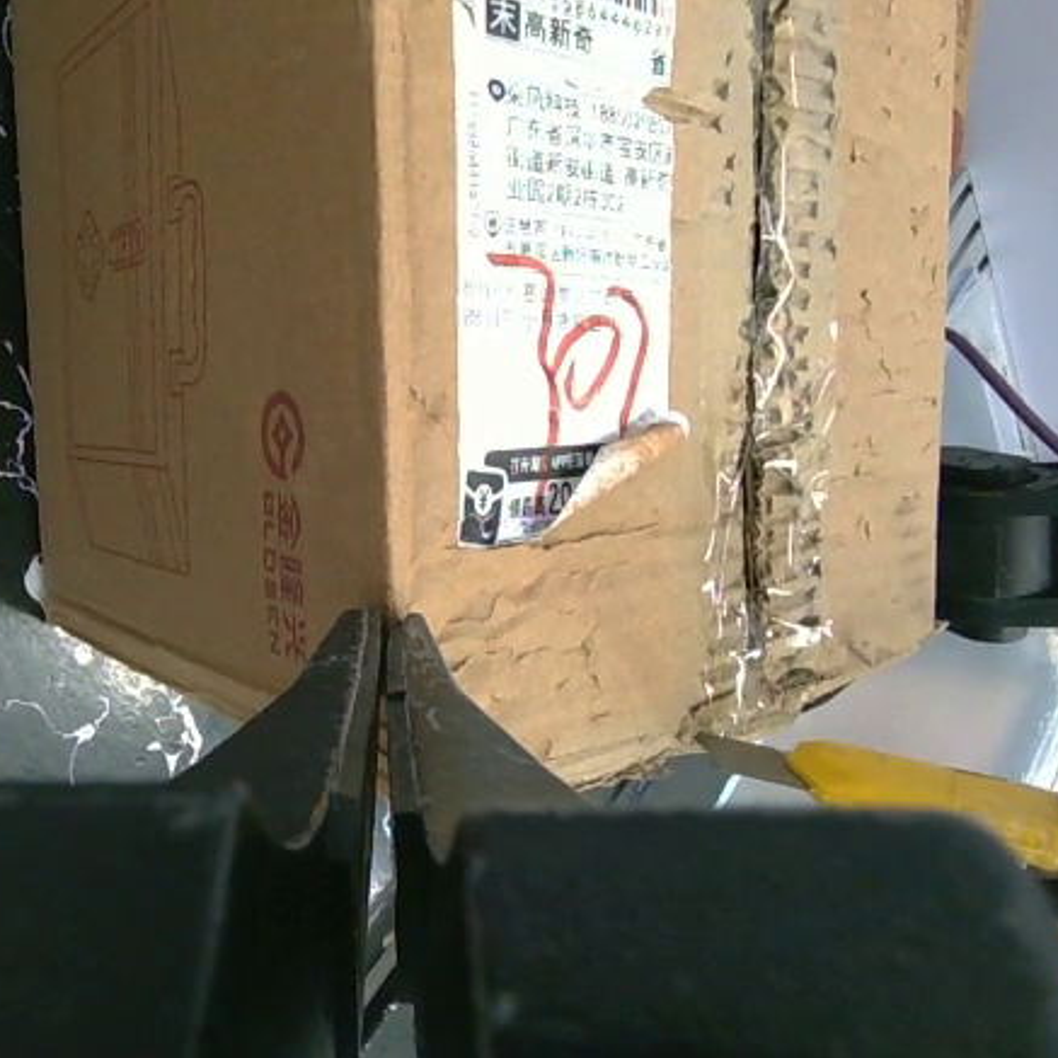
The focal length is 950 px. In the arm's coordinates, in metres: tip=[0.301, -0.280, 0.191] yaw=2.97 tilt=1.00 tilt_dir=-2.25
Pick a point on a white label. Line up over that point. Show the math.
White label: at (567, 3)
Spot straight below the gripper: (236, 597)
Error right in the picture ≈ 0.026 m
Error up in the picture ≈ 0.101 m
Picture right, in the arm's axes = (cos(yaw), sin(yaw)) = (cos(2.97), sin(2.97)) = (-0.985, 0.171)
Picture up, in the arm's axes = (-sin(yaw), cos(yaw)) = (-0.171, -0.985)
Move = error right × picture right + error up × picture up = 0.026 × (-0.985, 0.171) + 0.101 × (-0.171, -0.985) = (-0.043, -0.095) m
New position = tip + move = (0.301, -0.280) + (-0.043, -0.095) = (0.258, -0.375) m
Length of the move = √((-0.043)² + (-0.095)²) = 0.104 m
Lined up to begin with (within 0.02 m)? 0.104 ≥ 0.02, so no
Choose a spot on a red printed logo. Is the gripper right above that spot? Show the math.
Red printed logo: at (282, 429)
Spot straight below the gripper: (236, 597)
Error right in the picture ≈ -0.008 m (measured parallel to the ground, though from here the point appears right of the landing spot)
Error up in the picture ≈ 0.032 m
Picture right, in the arm's axes = (cos(yaw), sin(yaw)) = (cos(2.97), sin(2.97)) = (-0.985, 0.171)
Picture up, in the arm's axes = (-sin(yaw), cos(yaw)) = (-0.171, -0.985)
Move = error right × picture right + error up × picture up = -0.008 × (-0.985, 0.171) + 0.032 × (-0.171, -0.985) = (0.002, -0.033) m
New position = tip + move = (0.301, -0.280) + (0.002, -0.033) = (0.303, -0.313) m
Length of the move = √(0.002² + (-0.033)²) = 0.033 m
Lined up (within 0.02 m)? 0.033 ≥ 0.02, so no
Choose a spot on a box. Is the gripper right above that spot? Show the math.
Box: at (383, 306)
Spot straight below the gripper: (236, 597)
Error right in the picture ≈ -0.008 m (measured parallel to the ground, though from here the point appears right of the landing spot)
Error up in the picture ≈ 0.048 m
Picture right, in the arm's axes = (cos(yaw), sin(yaw)) = (cos(2.97), sin(2.97)) = (-0.985, 0.171)
Picture up, in the arm's axes = (-sin(yaw), cos(yaw)) = (-0.171, -0.985)
Move = error right × picture right + error up × picture up = -0.008 × (-0.985, 0.171) + 0.048 × (-0.171, -0.985) = (0.000, -0.049) m
New position = tip + move = (0.301, -0.280) + (0.000, -0.049) = (0.301, -0.329) m
Length of the move = √(0.000² + (-0.049)²) = 0.049 m
Lined up (within 0.02 m)? 0.049 ≥ 0.02, so no
